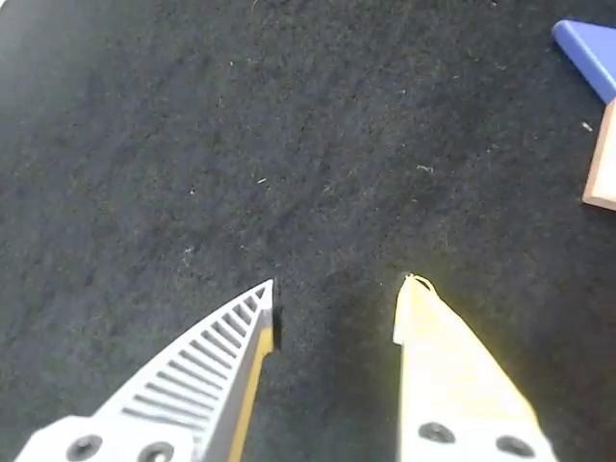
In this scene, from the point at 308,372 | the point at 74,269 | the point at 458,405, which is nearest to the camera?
the point at 458,405

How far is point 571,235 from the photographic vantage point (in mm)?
140

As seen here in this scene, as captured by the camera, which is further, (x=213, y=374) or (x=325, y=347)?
(x=325, y=347)

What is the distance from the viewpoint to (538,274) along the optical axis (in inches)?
5.49

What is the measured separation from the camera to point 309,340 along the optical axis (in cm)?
14.7

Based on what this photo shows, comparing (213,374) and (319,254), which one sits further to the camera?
(319,254)

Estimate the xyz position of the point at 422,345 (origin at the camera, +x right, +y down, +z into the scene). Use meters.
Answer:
(0.029, 0.028, 0.101)

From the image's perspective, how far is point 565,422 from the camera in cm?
13.0

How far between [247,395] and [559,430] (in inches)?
3.79

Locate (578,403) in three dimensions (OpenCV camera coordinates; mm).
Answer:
(84, 53, 130)

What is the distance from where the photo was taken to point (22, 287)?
0.558ft

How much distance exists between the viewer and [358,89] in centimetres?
16.4

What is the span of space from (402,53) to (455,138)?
0.039 metres

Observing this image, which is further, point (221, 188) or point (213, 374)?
point (221, 188)

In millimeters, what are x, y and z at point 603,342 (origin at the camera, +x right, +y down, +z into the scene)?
(93, 35, 133)

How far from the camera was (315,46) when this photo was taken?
0.171m

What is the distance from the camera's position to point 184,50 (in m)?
0.181

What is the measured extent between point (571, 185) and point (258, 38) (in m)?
0.126

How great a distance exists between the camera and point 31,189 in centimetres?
17.9

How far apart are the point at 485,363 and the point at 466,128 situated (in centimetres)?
8.9

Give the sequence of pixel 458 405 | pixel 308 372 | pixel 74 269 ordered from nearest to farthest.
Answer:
1. pixel 458 405
2. pixel 308 372
3. pixel 74 269

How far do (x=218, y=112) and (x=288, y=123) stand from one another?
0.029 meters

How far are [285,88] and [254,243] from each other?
6.2 centimetres
